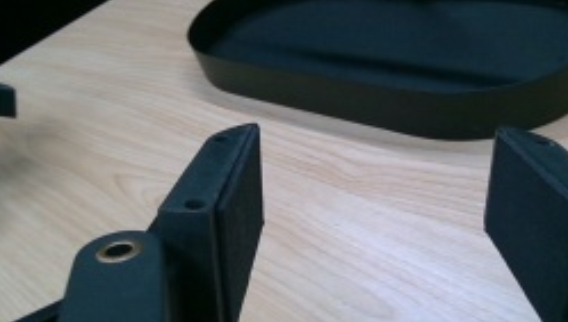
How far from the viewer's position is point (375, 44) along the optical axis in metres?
0.334

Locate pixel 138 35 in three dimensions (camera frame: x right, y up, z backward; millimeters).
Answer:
(-140, 122, -492)

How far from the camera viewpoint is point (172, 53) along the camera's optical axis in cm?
43.4

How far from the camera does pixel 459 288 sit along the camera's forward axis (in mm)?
181

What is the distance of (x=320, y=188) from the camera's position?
0.248 meters

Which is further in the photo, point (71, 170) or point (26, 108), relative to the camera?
point (26, 108)

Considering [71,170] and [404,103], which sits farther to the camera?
[71,170]

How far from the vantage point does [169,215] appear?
0.239ft

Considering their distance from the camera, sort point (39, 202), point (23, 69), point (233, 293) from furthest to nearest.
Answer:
point (23, 69) → point (39, 202) → point (233, 293)

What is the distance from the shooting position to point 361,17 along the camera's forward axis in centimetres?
36.8

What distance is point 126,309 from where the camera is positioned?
0.058m

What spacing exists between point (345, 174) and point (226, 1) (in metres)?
0.231

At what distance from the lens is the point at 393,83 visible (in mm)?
292

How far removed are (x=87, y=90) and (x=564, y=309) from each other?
0.420 m

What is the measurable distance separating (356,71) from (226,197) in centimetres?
25.2

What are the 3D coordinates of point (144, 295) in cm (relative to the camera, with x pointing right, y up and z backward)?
(-1.6, -1.6, -6.0)

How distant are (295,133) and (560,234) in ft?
0.720

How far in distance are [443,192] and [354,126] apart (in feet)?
0.241

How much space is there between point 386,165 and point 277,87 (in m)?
0.095

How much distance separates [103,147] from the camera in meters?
0.348

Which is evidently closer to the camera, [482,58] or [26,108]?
[482,58]

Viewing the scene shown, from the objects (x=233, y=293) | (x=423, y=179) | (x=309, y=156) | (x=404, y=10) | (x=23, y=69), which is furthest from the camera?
(x=23, y=69)

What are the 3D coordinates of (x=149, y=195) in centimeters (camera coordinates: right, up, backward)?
(-7.5, -1.9, -28.9)
